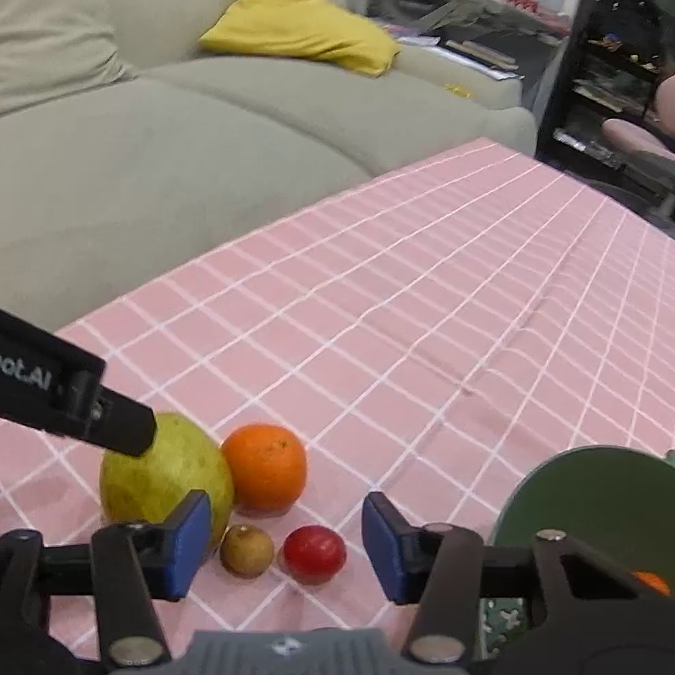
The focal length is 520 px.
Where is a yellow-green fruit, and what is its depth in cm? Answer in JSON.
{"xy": [145, 486], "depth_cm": 20.2}
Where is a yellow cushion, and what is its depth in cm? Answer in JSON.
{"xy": [282, 18], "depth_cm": 100.8}
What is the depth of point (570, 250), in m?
0.56
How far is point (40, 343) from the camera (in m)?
0.10
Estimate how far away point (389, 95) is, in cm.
92.1
